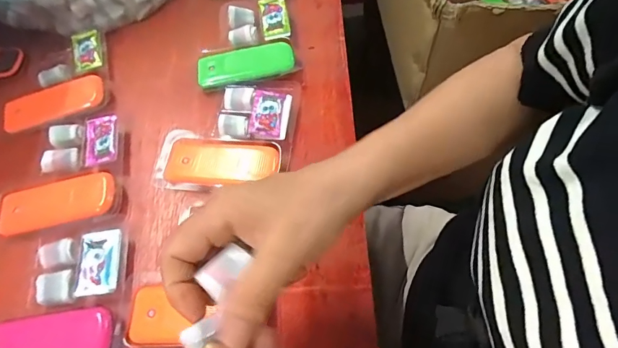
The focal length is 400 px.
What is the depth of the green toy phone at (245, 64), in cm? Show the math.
Edges: (196, 74), (294, 55)
Real size across the view ≈ 10.9 cm
Apparent size = √((294 - 196)² + (74 - 55)²) = 100 px
Depth = focal length × real size / apparent size = 400 × 10.9 / 100 = 43.6 cm
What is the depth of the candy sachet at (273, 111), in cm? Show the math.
Edges: (274, 91), (265, 140)
Real size across the view ≈ 4.9 cm
Apparent size = √((274 - 265)² + (140 - 91)²) = 50 px
Depth = focal length × real size / apparent size = 400 × 4.9 / 50 = 39.2 cm
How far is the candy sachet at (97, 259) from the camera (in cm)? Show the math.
Edges: (104, 230), (94, 295)
Real size across the view ≈ 5.5 cm
Apparent size = √((104 - 94)² + (295 - 230)²) = 66 px
Depth = focal length × real size / apparent size = 400 × 5.5 / 66 = 33.3 cm
